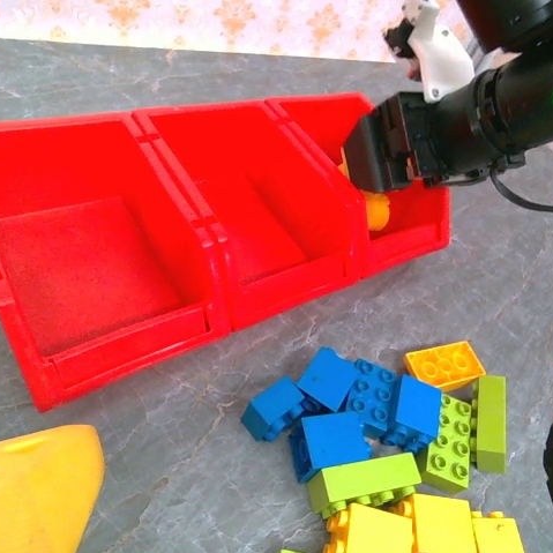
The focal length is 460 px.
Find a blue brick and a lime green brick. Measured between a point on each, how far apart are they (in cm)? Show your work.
Blue brick: pixel (328, 439), depth ~ 28.0 cm
Lime green brick: pixel (443, 461), depth ~ 30.6 cm
Offset across the image ~ 8.3 cm
Depth offset = 30.6 - 28.0 = 2.6 cm
Straight-line distance = sqrt(offset across the image**2 + depth offset**2) = sqrt(8.3**2 + 2.6**2) = 8.7 cm
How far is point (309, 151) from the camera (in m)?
0.38
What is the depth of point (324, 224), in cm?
36.9
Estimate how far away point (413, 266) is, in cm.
45.2
